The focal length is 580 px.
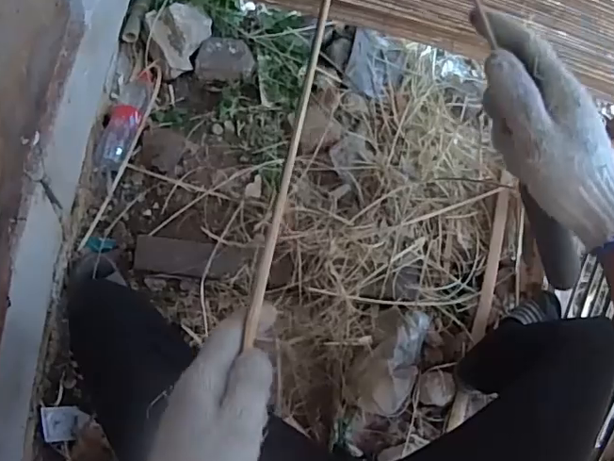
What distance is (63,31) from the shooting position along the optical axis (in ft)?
2.719

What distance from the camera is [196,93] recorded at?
115.5cm

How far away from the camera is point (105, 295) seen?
3.149 feet

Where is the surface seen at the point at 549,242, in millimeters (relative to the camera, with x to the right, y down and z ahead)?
(196, 9, 440)

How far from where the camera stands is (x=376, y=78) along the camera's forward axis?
1.288 metres

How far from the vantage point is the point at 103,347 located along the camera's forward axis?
940 mm

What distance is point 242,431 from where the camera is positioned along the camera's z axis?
0.341 meters

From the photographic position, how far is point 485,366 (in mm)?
993

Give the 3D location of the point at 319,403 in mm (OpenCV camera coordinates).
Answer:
(23, 304, 993)

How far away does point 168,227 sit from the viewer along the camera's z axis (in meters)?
1.039

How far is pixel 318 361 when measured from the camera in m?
1.005

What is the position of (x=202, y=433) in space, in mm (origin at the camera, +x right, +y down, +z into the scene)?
(-63, 124, 335)
